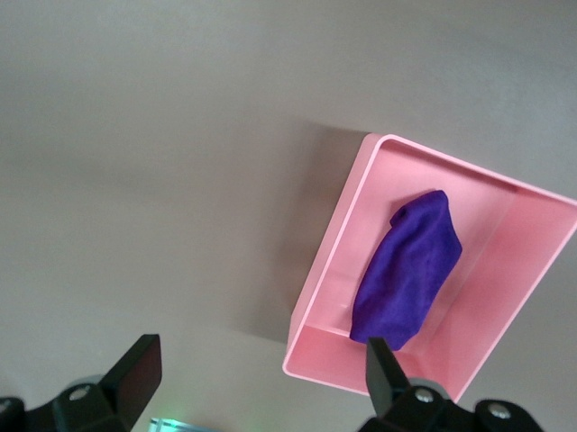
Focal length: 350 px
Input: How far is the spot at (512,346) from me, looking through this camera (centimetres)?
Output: Approximately 55 centimetres.
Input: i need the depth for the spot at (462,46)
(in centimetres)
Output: Its depth is about 40 centimetres.
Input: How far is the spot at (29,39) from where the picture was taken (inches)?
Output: Approximately 16 inches.
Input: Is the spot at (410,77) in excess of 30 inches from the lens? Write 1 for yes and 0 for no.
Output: 0
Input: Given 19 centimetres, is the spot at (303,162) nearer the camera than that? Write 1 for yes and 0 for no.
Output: 0
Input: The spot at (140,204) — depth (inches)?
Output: 18 inches, roughly.
